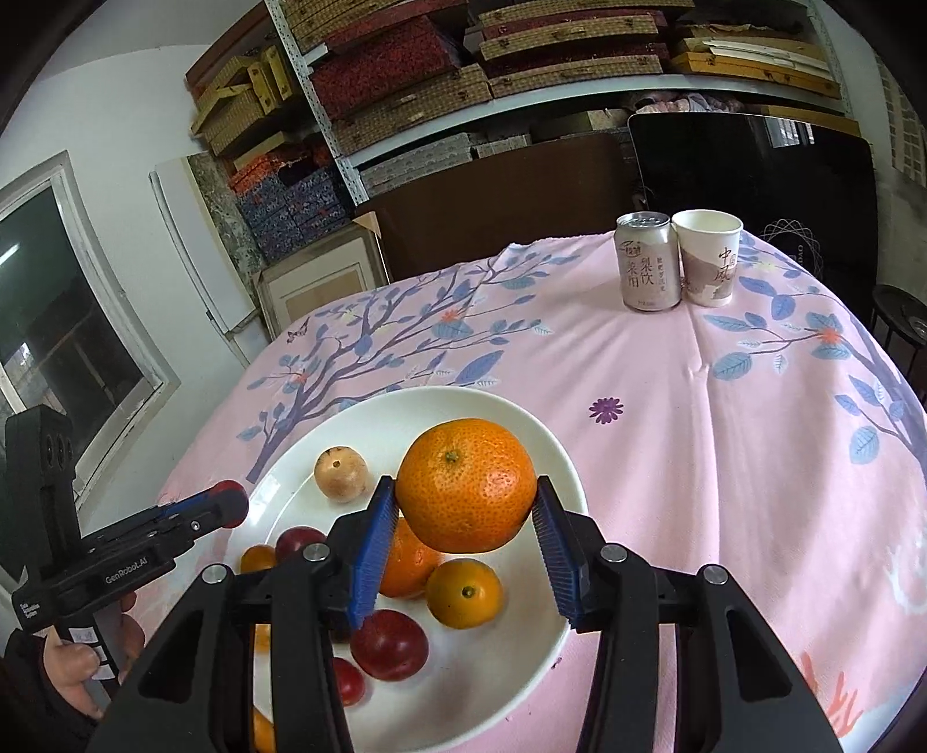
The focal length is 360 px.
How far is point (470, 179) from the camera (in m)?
0.959
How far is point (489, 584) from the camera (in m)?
0.145
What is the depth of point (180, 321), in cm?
103.6
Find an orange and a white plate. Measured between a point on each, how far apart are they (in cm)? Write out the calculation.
Orange: at (464, 479), depth ≈ 10.1 cm
White plate: at (478, 673), depth ≈ 13.2 cm
Offset in the image plane ≈ 10.8 cm
Depth offset = 13.2 - 10.1 = 3.1 cm
Straight-line distance = √(offset in the image plane² + depth offset²) = √(10.8² + 3.1²) = 11.2 cm
